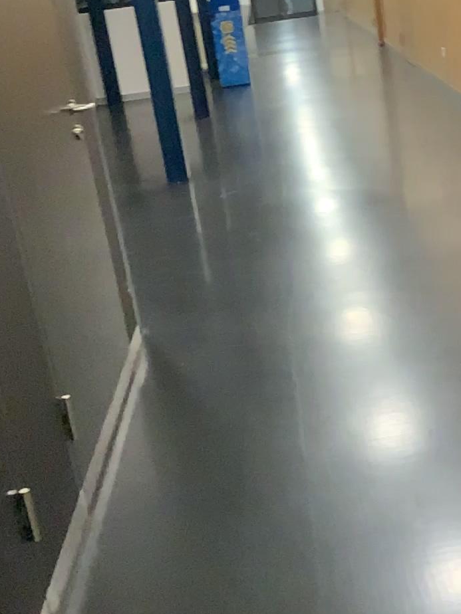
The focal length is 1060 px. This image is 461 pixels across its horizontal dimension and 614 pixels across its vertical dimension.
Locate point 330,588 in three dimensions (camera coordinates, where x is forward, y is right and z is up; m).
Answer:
(2.47, 0.23, -0.66)

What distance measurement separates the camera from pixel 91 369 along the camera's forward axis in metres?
3.79

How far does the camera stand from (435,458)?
297 cm

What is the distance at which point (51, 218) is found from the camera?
127 inches

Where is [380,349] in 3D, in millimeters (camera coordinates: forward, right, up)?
(3811, 543, -152)

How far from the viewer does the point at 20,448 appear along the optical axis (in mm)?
2587

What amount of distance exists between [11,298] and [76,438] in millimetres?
816

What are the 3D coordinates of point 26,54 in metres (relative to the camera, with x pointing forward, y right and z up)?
(3.27, -0.61, 0.76)

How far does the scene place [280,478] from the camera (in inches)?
119

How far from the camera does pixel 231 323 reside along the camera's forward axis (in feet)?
14.2

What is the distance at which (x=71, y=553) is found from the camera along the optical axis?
280 centimetres

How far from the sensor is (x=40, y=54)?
3376 mm

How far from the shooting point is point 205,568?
8.68ft
